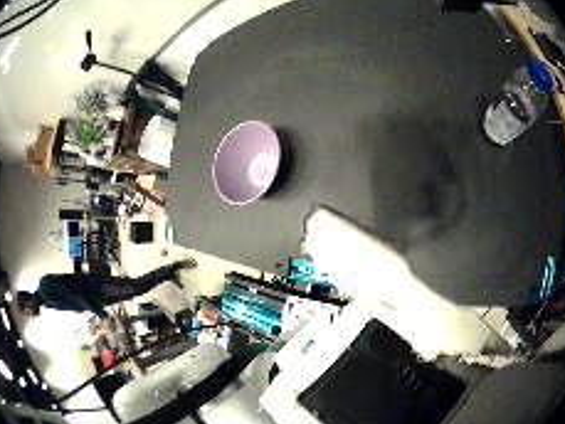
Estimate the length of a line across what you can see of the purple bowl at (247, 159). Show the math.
Real size: about 15.3 cm
Edges: (213, 162), (277, 162)
Apparent size = 277 - 213 = 64 px
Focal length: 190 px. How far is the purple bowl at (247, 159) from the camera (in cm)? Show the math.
Distance from the camera = focal length * real size / apparent size = 190 * 15.3 / 64 = 45.4 cm
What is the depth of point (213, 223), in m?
0.53
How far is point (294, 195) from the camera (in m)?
0.40
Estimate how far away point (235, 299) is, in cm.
56.8
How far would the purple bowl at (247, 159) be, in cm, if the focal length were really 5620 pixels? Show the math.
Distance from the camera = focal length * real size / apparent size = 5620 * 15.3 / 64 = 1343.5 cm
